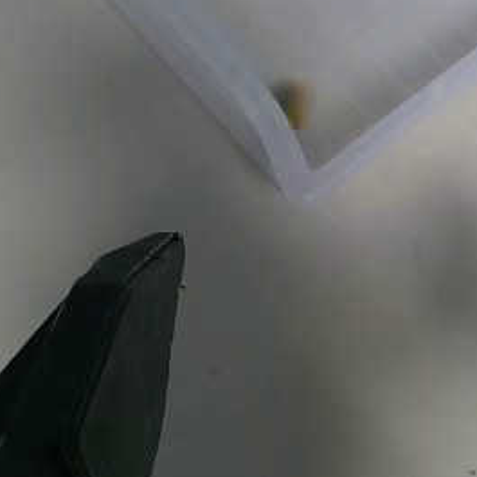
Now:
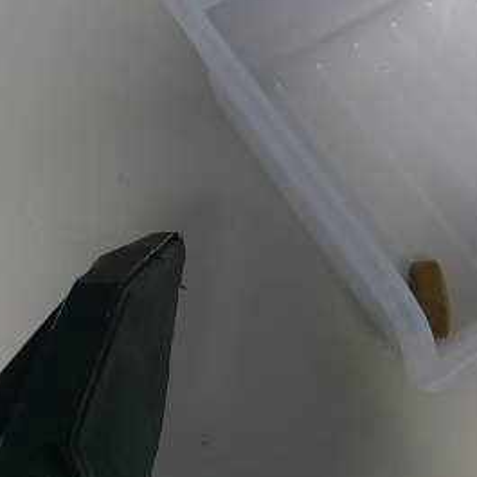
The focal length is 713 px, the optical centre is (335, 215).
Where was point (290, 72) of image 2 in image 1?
out of view
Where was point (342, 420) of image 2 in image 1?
[233, 253]
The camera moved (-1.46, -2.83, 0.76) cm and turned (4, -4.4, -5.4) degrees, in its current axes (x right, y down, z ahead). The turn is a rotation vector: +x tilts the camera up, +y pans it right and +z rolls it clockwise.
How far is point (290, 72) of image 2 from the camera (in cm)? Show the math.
Match in image 1: out of view, so can't triangulate
Depth by eye ≈ 20.4 cm
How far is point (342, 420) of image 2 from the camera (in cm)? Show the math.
Match in image 1: (233, 253)
Lens distortion: small
Without the rotation = (233, 253) rotated by (-4, 4.4, 5.4) degrees = (282, 295)
Disparity in y = 295 - 420 = -125 px
Pixels from centre = 295 - 215 = 80 px
Depth = (focal length * move down - pixels from centre * move ahead) / disparity = (713 * (-2.83) - 80 * 0.76) / (-125) = (-2017.79 - 60.8) / (-125) = -2078.59 / (-125) = 16.6 cm
